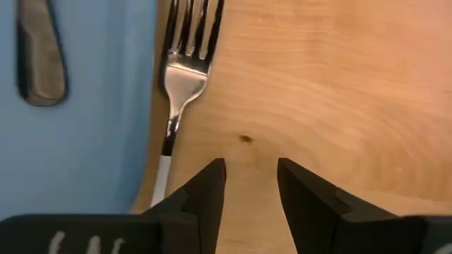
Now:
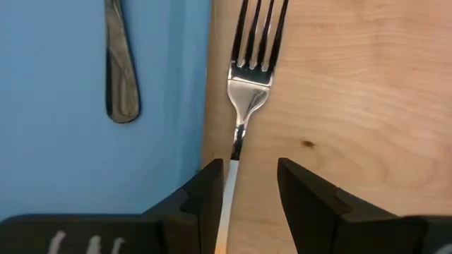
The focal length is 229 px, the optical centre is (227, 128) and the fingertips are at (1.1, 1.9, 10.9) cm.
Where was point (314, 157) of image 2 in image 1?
[251, 153]
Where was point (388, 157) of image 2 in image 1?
[319, 153]
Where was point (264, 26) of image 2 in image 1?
[201, 9]
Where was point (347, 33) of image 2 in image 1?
[285, 27]
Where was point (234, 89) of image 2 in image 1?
[169, 76]
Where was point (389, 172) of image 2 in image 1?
[320, 166]
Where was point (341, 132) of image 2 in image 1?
[278, 127]
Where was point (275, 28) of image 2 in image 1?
[214, 12]
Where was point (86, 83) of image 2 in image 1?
out of view
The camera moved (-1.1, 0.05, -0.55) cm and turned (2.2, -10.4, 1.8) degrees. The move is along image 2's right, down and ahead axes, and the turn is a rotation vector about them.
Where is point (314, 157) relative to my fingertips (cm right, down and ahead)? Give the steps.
In image 1: (251, 153)
Lens distortion: small
Corrected for the turn = (251, 153) rotated by (-2.2, 10.4, -1.8) degrees = (296, 162)
Parallax in x = 296 - 314 = -18 px
Pixels from centre = 296 - 227 = 69 px
Depth = (focal length * move right - pixels from centre * move ahead) / parallax = (229 * (-1.1) - 69 * (-0.55)) / (-18) = (-251.9 - (-37.95)) / (-18) = -213.95 / (-18) = 11.9 cm
Right of the camera = (x - centre x) * depth / focal length = (314 - 227) * 11.9 / 229 = 4.5 cm
Down from the camera = (y - centre y) * depth / focal length = (157 - 128) * 11.9 / 229 = 1.5 cm
Offset = (right, down, depth) - fingertips = (4.5, 1.5, 11.9) - (1.1, 1.9, 10.9) = (3.4, -0.4, 1.0) cm
Between the fingers? maybe
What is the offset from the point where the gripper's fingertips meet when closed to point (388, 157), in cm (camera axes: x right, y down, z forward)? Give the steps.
In image 1: (319, 153)
Lens distortion: small
Corrected for the turn = (319, 153) rotated by (-2.2, 10.4, -1.8) degrees = (373, 161)
Parallax in x = 373 - 388 = -15 px
Pixels from centre = 373 - 227 = 146 px
Depth = (focal length * move right - pixels from centre * move ahead) / parallax = (229 * (-1.1) - 146 * (-0.55)) / (-15) = (-251.9 - (-80.3)) / (-15) = -171.6 / (-15) = 11.4 cm
Right of the camera = (x - centre x) * depth / focal length = (388 - 227) * 11.4 / 229 = 8.0 cm
Down from the camera = (y - centre y) * depth / focal length = (157 - 128) * 11.4 / 229 = 1.4 cm
Offset = (right, down, depth) - fingertips = (8.0, 1.4, 11.4) - (1.1, 1.9, 10.9) = (6.9, -0.5, 0.5) cm
Between the fingers? no
